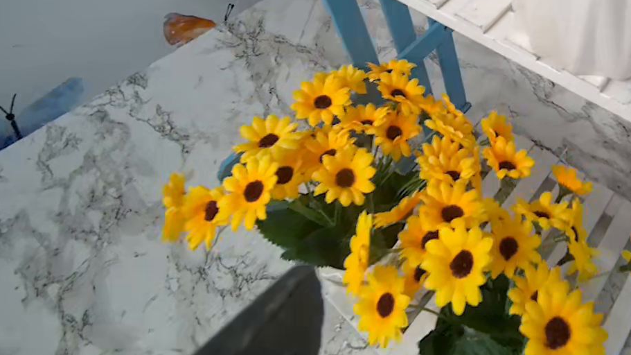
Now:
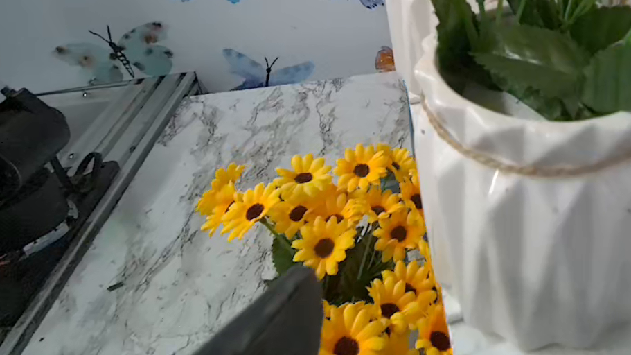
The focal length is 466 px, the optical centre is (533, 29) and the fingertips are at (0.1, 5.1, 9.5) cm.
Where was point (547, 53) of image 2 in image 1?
out of view
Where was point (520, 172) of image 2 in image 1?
out of view
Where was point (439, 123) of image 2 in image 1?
out of view
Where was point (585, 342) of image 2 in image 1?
out of view
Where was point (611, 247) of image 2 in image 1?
out of view
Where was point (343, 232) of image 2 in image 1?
[354, 155]
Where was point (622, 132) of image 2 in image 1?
out of view
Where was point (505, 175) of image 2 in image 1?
out of view
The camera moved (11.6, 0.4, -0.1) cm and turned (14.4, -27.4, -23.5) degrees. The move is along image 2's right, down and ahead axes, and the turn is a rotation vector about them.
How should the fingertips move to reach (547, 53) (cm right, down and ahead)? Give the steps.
Same point in image 1: out of view, so can't triangulate
Estimated depth: about 14.6 cm
Right of the camera = (x - centre x) * depth / focal length = (547 - 533) * 14.6 / 466 = 0.4 cm
Down from the camera = (y - centre y) * depth / focal length = (53 - 29) * 14.6 / 466 = 0.8 cm
From the fingertips = (right, down, depth) - fingertips = (0.4, 0.8, 14.6) - (0.1, 5.1, 9.5) = (0.3, -4.3, 5.1) cm
Is that point where the fingertips would close? no
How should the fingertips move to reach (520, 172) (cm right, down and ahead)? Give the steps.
Same point in image 1: out of view, so can't triangulate
Estimated depth: about 12.5 cm
Right of the camera: about -0.3 cm
Down from the camera: about 3.6 cm
From the fingertips = (right, down, depth) - fingertips = (-0.3, 3.6, 12.5) - (0.1, 5.1, 9.5) = (-0.4, -1.5, 3.0) cm
Is that point where the fingertips would close? no
